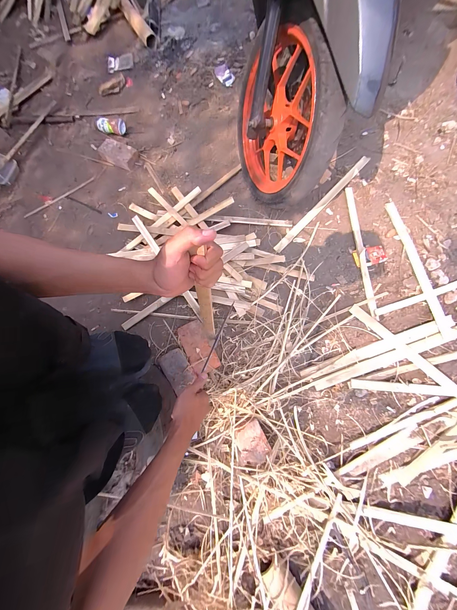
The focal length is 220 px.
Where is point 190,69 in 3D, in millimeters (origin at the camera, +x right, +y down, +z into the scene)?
(-179, -1107, 1056)

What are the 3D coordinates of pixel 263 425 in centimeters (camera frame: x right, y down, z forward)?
(11.2, 38.5, 71.7)

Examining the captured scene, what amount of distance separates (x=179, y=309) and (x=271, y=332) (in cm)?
33.9

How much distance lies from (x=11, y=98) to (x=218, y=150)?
1.116 meters

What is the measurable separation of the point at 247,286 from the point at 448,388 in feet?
2.328

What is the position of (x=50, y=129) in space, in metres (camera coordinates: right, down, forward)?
(-0.860, -0.847, 1.086)

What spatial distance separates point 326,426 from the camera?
71.7cm

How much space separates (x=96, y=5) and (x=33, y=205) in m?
1.193

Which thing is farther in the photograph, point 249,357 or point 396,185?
point 396,185

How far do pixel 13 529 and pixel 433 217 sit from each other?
1.288 meters

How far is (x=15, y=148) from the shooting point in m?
1.001

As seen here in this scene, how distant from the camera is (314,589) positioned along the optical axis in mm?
606

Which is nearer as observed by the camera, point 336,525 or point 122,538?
point 122,538

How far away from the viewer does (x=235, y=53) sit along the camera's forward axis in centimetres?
106.6

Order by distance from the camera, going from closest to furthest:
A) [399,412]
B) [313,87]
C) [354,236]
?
[313,87], [399,412], [354,236]

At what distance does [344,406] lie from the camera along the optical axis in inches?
28.39

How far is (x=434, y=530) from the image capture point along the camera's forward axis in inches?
23.90

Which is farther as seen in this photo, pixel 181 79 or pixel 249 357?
pixel 181 79

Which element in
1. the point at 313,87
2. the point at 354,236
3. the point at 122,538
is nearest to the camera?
the point at 122,538

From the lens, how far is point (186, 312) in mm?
815

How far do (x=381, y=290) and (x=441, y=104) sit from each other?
3.012 ft

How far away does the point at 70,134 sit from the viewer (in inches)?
42.45

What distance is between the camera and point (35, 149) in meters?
1.061
